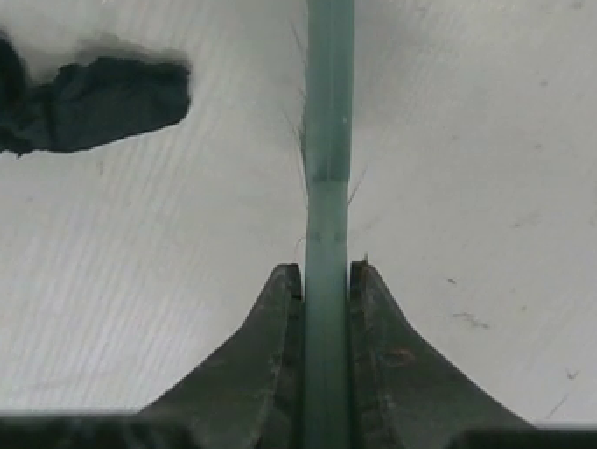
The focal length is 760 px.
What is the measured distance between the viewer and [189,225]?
1.044ft

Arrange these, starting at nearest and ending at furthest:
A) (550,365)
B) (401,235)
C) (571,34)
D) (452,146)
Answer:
(571,34), (452,146), (401,235), (550,365)

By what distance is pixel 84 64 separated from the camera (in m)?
0.283

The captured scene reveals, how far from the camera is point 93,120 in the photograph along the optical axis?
11.32 inches

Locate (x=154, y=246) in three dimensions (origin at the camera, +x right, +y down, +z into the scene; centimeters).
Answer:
(-6.0, 0.9, 32.4)

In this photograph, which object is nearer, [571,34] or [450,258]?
[571,34]

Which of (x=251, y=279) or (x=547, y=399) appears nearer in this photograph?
(x=251, y=279)

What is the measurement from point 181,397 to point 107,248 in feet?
0.822

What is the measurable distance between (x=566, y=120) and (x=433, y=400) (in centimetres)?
23.6

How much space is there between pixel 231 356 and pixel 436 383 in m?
0.026

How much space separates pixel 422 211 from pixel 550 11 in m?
0.094

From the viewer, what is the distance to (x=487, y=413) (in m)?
0.078

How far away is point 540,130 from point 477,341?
0.348 feet

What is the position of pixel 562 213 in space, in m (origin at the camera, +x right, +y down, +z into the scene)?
(0.111, -0.005, 0.311)

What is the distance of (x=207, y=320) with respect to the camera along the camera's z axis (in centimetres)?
34.3

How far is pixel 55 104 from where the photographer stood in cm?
28.5

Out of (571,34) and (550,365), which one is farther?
(550,365)

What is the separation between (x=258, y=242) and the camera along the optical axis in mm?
321

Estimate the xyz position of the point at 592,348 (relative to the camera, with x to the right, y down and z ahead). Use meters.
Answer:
(0.137, 0.057, 0.347)

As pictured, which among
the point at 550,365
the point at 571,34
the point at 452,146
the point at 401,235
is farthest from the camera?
the point at 550,365

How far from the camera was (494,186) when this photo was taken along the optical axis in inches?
12.02

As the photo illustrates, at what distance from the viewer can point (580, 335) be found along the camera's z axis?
34.4 centimetres

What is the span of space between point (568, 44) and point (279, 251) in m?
0.142
